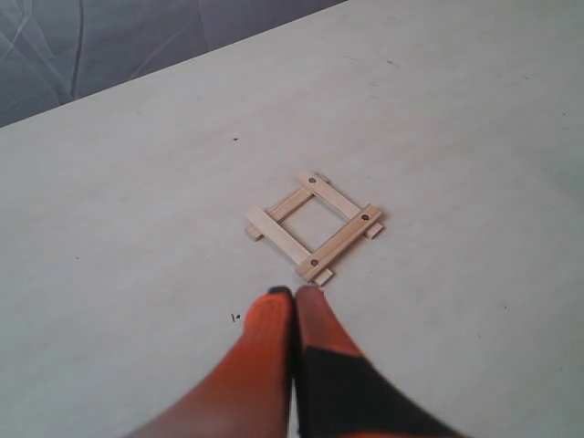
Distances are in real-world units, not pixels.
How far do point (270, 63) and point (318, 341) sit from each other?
0.62 m

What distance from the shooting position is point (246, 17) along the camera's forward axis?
0.82 metres

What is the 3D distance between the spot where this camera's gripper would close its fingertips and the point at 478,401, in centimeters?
31.0

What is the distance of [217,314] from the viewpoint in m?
0.41

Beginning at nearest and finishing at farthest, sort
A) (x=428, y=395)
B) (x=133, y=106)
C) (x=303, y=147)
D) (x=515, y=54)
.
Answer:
1. (x=428, y=395)
2. (x=303, y=147)
3. (x=133, y=106)
4. (x=515, y=54)

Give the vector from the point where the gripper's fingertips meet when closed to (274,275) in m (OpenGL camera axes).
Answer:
(-0.017, -0.043, -0.318)

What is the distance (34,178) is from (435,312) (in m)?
0.47

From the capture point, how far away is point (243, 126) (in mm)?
576

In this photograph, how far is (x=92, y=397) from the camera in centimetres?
37.2

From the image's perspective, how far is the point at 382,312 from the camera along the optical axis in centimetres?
41.0

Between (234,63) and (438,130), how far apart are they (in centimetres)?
30.9

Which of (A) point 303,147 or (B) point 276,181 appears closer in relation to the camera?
(B) point 276,181

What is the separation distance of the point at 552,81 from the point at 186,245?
527mm

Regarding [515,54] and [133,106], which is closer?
[133,106]

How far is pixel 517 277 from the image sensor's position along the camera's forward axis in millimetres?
428

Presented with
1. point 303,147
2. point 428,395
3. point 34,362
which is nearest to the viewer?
point 428,395

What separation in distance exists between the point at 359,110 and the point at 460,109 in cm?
13.0

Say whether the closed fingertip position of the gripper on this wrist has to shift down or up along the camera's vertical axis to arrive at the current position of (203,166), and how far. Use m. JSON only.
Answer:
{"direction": "up", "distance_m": 0.070}

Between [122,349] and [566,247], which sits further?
[566,247]

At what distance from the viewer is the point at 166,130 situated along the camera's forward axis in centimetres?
57.5

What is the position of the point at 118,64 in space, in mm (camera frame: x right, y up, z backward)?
(-288, 225, -759)

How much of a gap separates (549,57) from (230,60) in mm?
461

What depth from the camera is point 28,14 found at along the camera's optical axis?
64.2cm

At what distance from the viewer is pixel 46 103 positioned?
2.446ft

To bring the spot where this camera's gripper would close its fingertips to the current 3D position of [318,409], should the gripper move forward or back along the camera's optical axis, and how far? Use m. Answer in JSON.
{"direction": "back", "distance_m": 0.054}

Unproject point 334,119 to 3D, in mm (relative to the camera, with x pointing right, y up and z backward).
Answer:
(57, 102, -579)

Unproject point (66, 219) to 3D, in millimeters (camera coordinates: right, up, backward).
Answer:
(-242, -22, -490)
